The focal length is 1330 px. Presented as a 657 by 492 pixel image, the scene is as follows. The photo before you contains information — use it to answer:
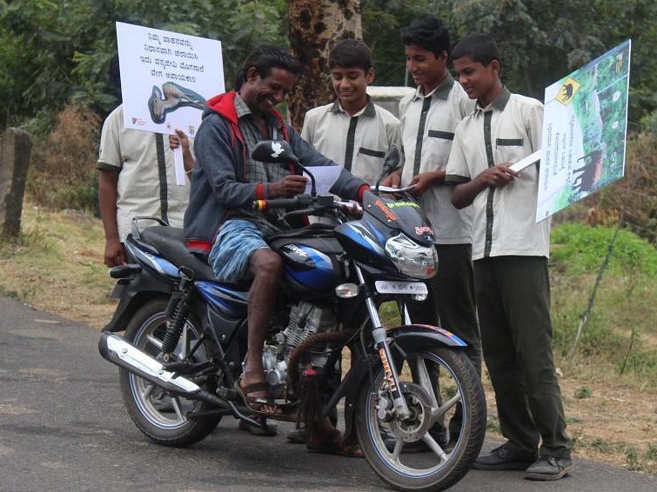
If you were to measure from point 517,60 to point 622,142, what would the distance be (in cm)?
1905

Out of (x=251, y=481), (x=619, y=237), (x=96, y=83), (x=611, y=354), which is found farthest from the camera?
(x=96, y=83)

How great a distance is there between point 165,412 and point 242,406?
72cm

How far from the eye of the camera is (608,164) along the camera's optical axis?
19.9ft

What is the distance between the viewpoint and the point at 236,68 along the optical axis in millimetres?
18764

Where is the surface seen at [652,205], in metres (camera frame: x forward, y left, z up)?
(15.60, -3.77, 0.47)

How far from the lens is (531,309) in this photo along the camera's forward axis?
20.0 feet

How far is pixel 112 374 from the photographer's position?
824 centimetres

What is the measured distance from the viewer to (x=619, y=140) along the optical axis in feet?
20.0

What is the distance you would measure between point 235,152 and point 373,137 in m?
0.97

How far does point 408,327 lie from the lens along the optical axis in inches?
225

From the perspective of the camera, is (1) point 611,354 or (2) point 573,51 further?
(2) point 573,51

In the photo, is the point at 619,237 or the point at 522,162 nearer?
the point at 522,162

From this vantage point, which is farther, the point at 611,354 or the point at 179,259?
the point at 611,354

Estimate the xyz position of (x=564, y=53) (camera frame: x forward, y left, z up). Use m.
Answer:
(25.86, -4.56, 3.72)

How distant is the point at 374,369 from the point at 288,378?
0.39 metres

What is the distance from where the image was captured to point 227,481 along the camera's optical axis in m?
5.80

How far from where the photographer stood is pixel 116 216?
737 centimetres

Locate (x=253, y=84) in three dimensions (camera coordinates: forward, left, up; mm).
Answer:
(6192, 348, 751)

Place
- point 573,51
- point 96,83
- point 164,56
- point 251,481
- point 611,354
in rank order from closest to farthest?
point 251,481
point 164,56
point 611,354
point 96,83
point 573,51

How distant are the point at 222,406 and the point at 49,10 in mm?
17985

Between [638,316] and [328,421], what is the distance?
5906 millimetres

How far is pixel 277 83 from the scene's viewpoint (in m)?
6.16
